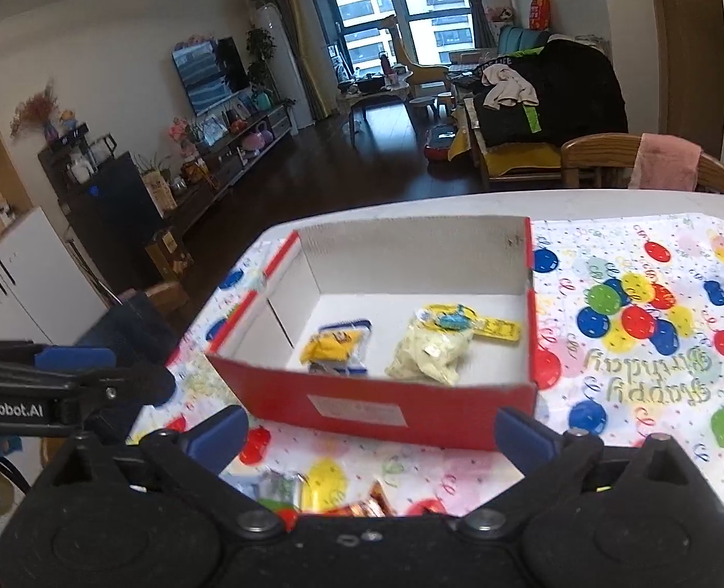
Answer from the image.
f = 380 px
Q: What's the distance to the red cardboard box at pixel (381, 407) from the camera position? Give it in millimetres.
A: Roughly 286 mm.
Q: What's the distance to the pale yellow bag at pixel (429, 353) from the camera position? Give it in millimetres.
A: Roughly 351 mm.
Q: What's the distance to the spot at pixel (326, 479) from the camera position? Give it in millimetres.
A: Roughly 319 mm.
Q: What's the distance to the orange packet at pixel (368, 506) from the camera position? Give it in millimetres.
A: Roughly 259 mm.
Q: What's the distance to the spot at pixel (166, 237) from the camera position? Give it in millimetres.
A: Roughly 2215 mm.
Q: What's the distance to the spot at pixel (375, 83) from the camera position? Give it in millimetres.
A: Roughly 3078 mm.
